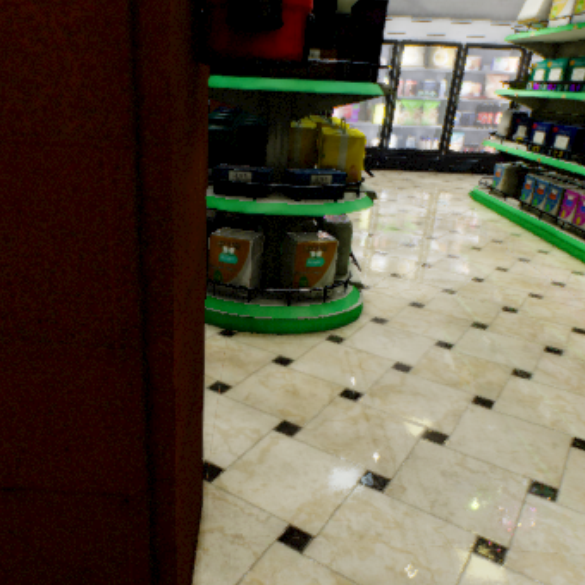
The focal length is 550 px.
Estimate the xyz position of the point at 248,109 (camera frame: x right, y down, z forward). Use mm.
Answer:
(-266, -1013, 3203)

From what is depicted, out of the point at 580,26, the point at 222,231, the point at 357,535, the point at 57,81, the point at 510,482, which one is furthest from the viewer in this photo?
the point at 580,26

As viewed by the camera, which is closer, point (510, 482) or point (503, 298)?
point (510, 482)

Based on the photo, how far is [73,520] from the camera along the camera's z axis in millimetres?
988

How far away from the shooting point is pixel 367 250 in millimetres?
5078

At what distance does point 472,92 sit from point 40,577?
1025cm

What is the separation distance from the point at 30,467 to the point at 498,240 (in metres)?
5.49

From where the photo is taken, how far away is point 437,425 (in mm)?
2445

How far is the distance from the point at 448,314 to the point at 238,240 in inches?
59.3

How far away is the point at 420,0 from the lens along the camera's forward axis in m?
10.1

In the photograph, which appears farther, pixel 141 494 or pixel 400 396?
pixel 400 396

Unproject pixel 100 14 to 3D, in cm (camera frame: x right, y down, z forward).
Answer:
(-25, -35, 71)

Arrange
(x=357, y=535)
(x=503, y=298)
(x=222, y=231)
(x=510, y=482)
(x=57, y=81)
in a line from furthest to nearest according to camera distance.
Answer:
1. (x=503, y=298)
2. (x=222, y=231)
3. (x=510, y=482)
4. (x=357, y=535)
5. (x=57, y=81)

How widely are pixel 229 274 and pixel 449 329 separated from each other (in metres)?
1.40

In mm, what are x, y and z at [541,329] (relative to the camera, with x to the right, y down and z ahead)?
(1533, 254, 3613)

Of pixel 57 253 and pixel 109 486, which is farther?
pixel 109 486

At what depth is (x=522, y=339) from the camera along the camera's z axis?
3431 mm

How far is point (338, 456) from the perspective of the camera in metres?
2.16

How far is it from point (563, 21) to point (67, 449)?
664 centimetres

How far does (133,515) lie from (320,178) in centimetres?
243

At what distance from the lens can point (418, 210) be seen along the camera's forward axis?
6909 millimetres

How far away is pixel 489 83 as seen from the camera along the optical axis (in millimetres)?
10077

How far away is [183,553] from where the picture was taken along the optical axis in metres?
1.23
